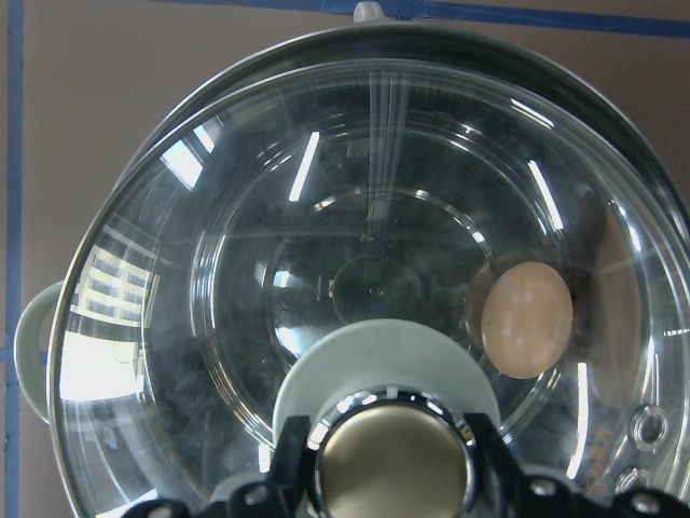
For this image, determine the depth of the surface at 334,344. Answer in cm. 14.9 cm.
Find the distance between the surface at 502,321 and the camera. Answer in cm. 24.7 cm.
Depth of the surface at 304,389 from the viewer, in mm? 146 mm.
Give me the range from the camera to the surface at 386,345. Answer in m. 0.149 m.
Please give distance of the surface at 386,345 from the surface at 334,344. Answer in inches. 0.6 in.
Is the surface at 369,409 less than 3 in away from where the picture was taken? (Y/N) N.
